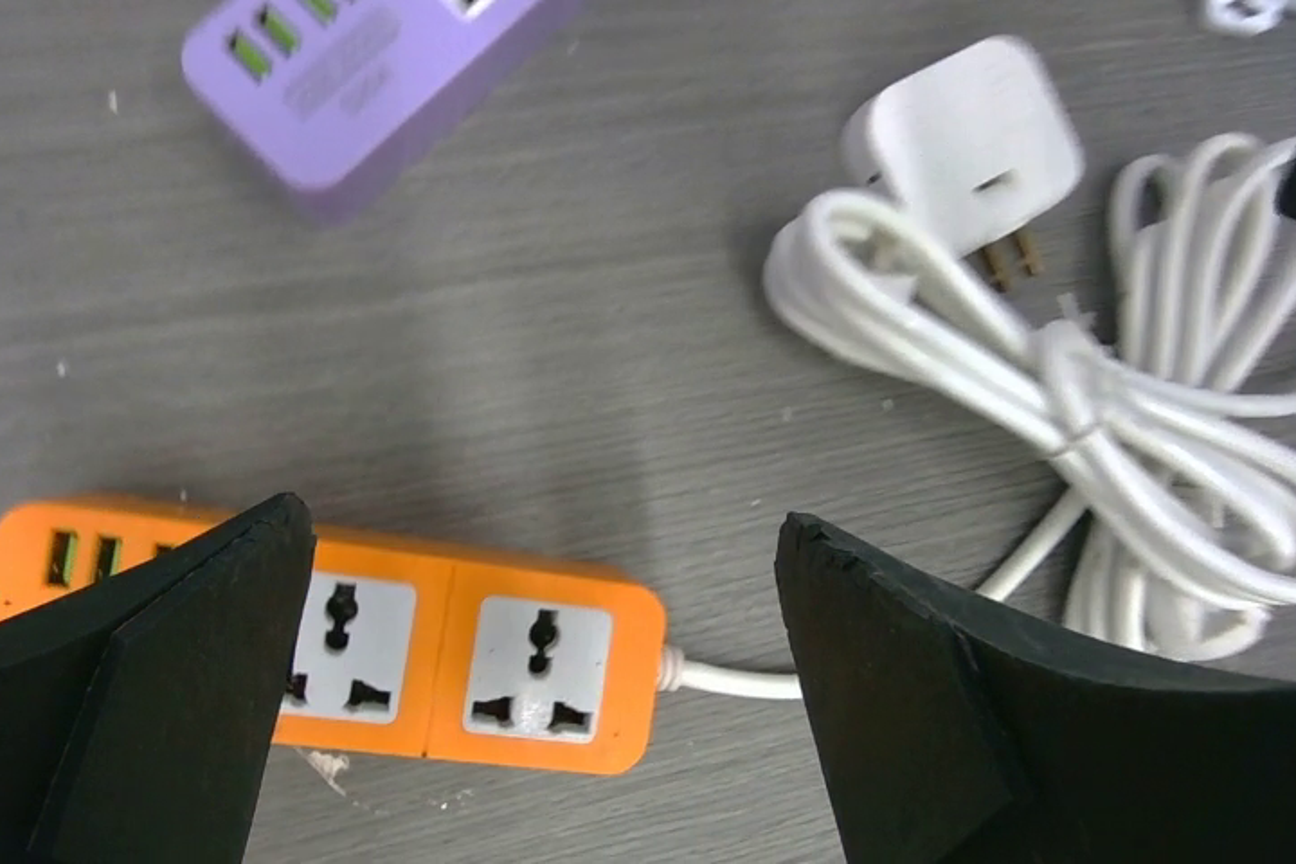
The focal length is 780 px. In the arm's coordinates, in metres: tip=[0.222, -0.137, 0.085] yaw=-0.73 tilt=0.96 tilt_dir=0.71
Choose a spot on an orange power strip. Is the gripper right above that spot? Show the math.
Orange power strip: at (477, 656)
Spot straight below the gripper: (499, 518)
Gap right in the image ≈ -0.009 m
Gap up in the image ≈ -0.032 m
Image right, in the arm's axes = (cos(yaw), sin(yaw)) = (cos(-0.73), sin(-0.73)) = (0.745, -0.667)
Image up, in the arm's axes = (-sin(yaw), cos(yaw)) = (0.667, 0.745)
Move = gap right · image right + gap up · image up = -0.009 · (0.745, -0.667) + (-0.032) · (0.667, 0.745) = (-0.028, -0.018) m
New position = tip + move = (0.222, -0.137) + (-0.028, -0.018) = (0.194, -0.155) m
Distance to move = √((-0.028)² + (-0.018)²) = 0.033 m
Lined up (within 0.02 m)? 0.033 ≥ 0.02, so no
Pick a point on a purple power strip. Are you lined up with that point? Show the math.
Purple power strip: at (339, 81)
Spot straight below the gripper: (499, 518)
Gap right in the image ≈ -0.044 m
Gap up in the image ≈ 0.108 m
Image right, in the arm's axes = (cos(yaw), sin(yaw)) = (cos(-0.73), sin(-0.73)) = (0.745, -0.667)
Image up, in the arm's axes = (-sin(yaw), cos(yaw)) = (0.667, 0.745)
Move = gap right · image right + gap up · image up = -0.044 · (0.745, -0.667) + 0.108 · (0.667, 0.745) = (0.039, 0.110) m
New position = tip + move = (0.222, -0.137) + (0.039, 0.110) = (0.261, -0.027) m
Distance to move = √(0.039² + 0.110²) = 0.117 m
Lined up (within 0.02 m)? 0.117 ≥ 0.02, so no
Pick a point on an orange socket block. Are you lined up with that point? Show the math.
Orange socket block: at (69, 540)
Spot straight below the gripper: (499, 518)
Gap right in the image ≈ -0.101 m
Gap up in the image ≈ -0.004 m
Image right, in the arm's axes = (cos(yaw), sin(yaw)) = (cos(-0.73), sin(-0.73)) = (0.745, -0.667)
Image up, in the arm's axes = (-sin(yaw), cos(yaw)) = (0.667, 0.745)
Move = gap right · image right + gap up · image up = -0.101 · (0.745, -0.667) + (-0.004) · (0.667, 0.745) = (-0.078, 0.064) m
New position = tip + move = (0.222, -0.137) + (-0.078, 0.064) = (0.144, -0.073) m
Distance to move = √((-0.078)² + 0.064²) = 0.101 m
Lined up (within 0.02 m)? 0.101 ≥ 0.02, so no
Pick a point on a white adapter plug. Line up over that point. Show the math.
White adapter plug: at (960, 143)
Spot straight below the gripper: (499, 518)
Gap right in the image ≈ 0.137 m
Gap up in the image ≈ 0.113 m
Image right, in the arm's axes = (cos(yaw), sin(yaw)) = (cos(-0.73), sin(-0.73)) = (0.745, -0.667)
Image up, in the arm's axes = (-sin(yaw), cos(yaw)) = (0.667, 0.745)
Move = gap right · image right + gap up · image up = 0.137 · (0.745, -0.667) + 0.113 · (0.667, 0.745) = (0.177, -0.007) m
New position = tip + move = (0.222, -0.137) + (0.177, -0.007) = (0.399, -0.144) m
Distance to move = √(0.177² + (-0.007)²) = 0.177 m
Already lined up (within 0.02 m)? 0.177 ≥ 0.02, so no
